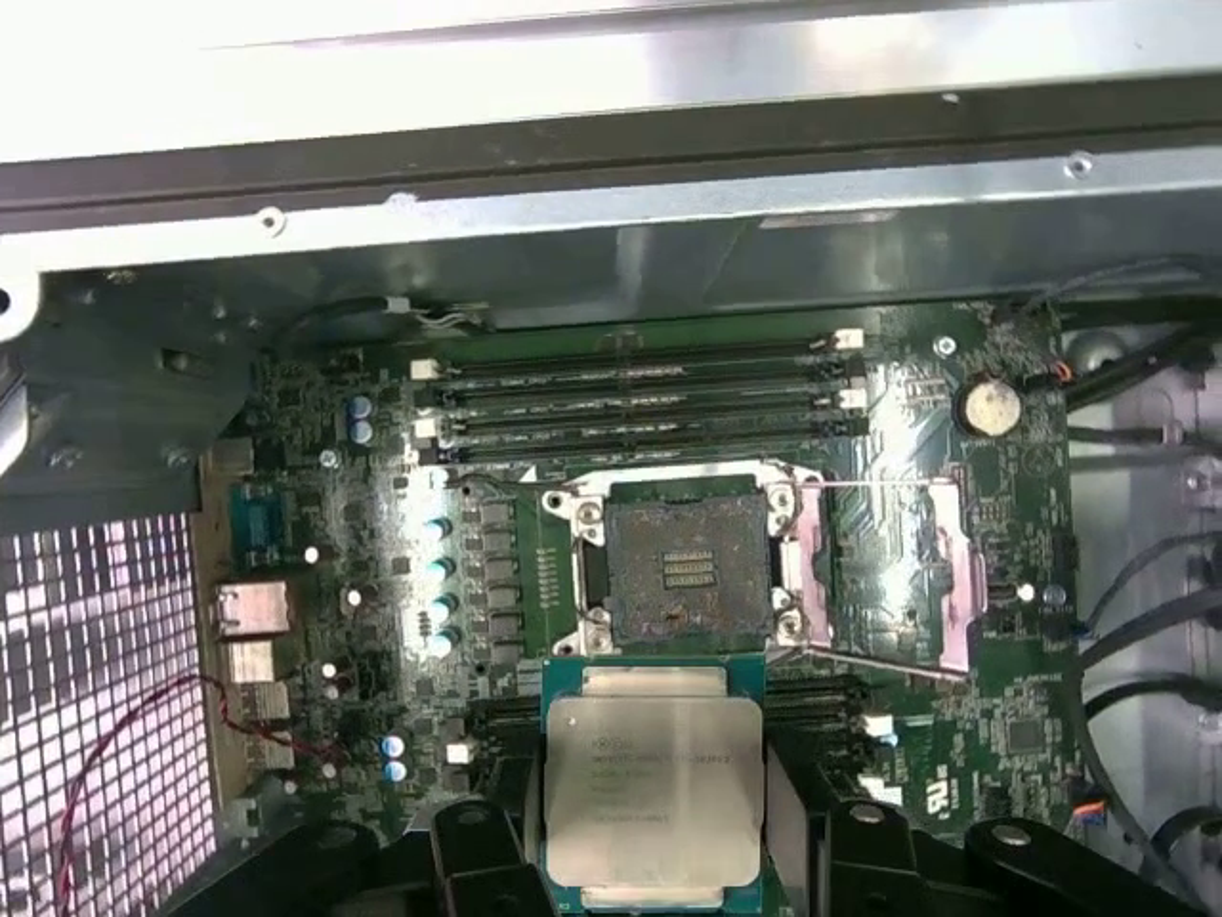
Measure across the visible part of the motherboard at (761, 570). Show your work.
Actual size: about 30.5 cm
Edge pixels: (233, 570), (1074, 570)
Size in the image = 1074 - 233 = 841 px
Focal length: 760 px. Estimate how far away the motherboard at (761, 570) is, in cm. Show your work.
Depth = focal length * actual size / size in the image = 760 * 30.5 / 841 = 27.6 cm
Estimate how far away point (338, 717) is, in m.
0.281
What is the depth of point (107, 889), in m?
0.193
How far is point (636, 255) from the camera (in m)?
0.196
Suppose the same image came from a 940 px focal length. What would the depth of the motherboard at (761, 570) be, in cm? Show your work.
Depth = focal length * actual size / size in the image = 940 * 30.5 / 841 = 34.1 cm
